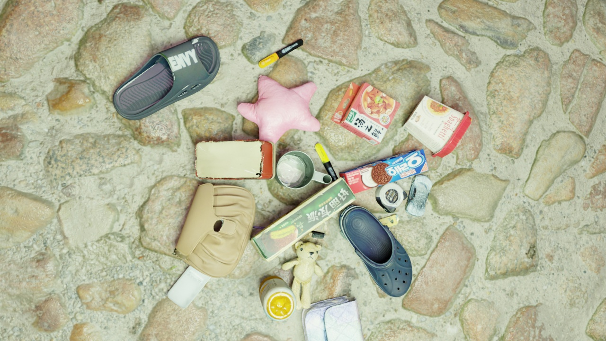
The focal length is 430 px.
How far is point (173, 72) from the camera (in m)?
0.916
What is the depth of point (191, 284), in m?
0.973
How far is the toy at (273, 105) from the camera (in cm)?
100.2
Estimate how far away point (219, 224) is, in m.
0.897
